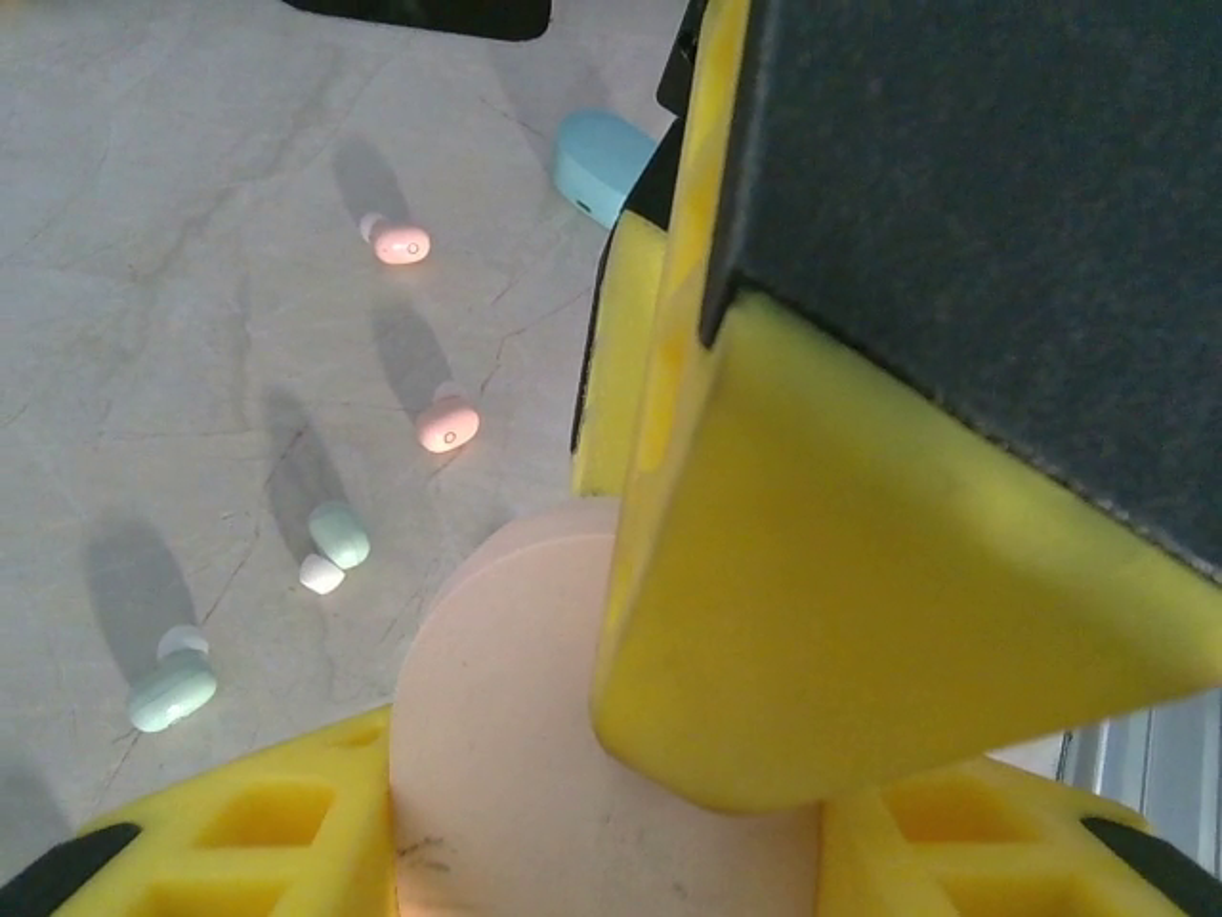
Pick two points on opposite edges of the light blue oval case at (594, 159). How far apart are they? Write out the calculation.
Actual span: about 4.2 cm
Opposite edges: (571, 203), (618, 118)
Span in pixels = sqrt((618 - 571)^2 + (203 - 118)^2) = 97 px
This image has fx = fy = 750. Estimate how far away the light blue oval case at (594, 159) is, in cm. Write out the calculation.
Distance from the camera = focal length * actual span / span in pixels = 750 * 4.2 / 97 = 32.5 cm
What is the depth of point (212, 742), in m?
0.200
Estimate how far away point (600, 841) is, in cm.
6.5
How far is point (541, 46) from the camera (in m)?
0.374
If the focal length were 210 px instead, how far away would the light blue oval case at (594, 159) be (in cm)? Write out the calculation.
Distance from the camera = focal length * actual span / span in pixels = 210 * 4.2 / 97 = 9.1 cm
